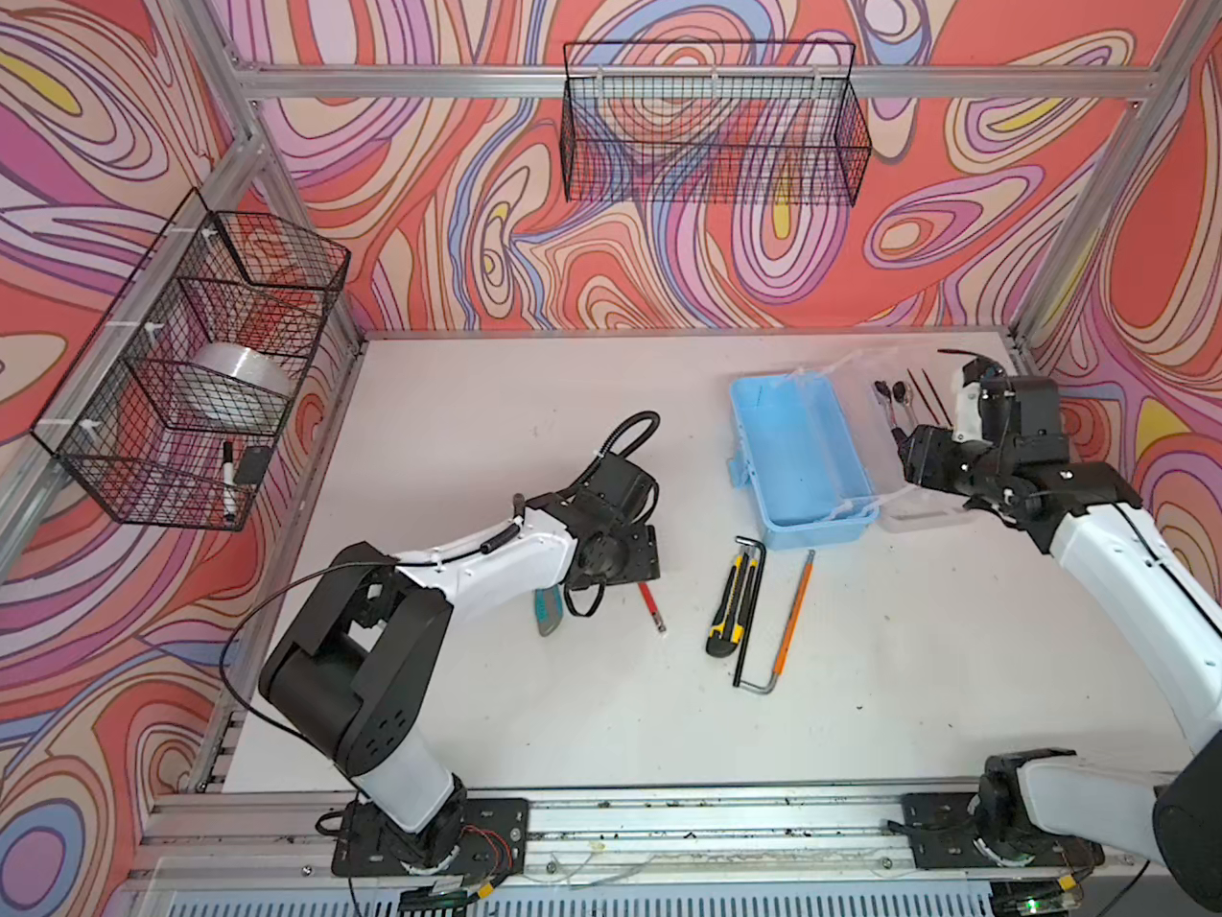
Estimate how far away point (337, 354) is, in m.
1.233
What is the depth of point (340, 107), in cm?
95.8
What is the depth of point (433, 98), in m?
0.960
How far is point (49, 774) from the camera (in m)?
0.636
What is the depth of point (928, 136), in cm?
102.0
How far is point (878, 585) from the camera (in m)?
0.941
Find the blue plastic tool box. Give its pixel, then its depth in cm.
(804, 482), 104.1 cm
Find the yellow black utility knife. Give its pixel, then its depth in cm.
(728, 627), 88.7 cm
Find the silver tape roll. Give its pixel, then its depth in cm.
(223, 364), 74.9 cm
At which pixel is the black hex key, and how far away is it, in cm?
(760, 571), 94.7 cm
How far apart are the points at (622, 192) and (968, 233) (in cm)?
56.5
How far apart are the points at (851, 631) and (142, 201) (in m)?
0.969
